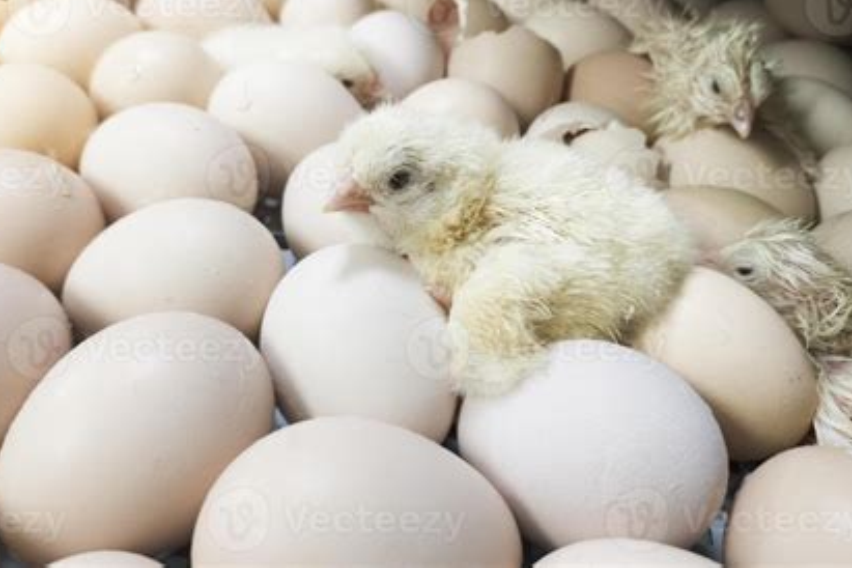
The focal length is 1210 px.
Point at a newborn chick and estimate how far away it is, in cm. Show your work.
Pixel: (515, 239)
Endpoints: (345, 152), (660, 309)
Size in pixels = √((660 − 345)² + (309 − 152)²) = 352 px
Actual size ≈ 7.3 cm
Depth = focal length × actual size / size in pixels = 1210 × 7.3 / 352 = 25.1 cm
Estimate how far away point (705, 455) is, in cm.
22.7
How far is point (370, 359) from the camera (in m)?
0.239
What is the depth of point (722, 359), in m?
0.245
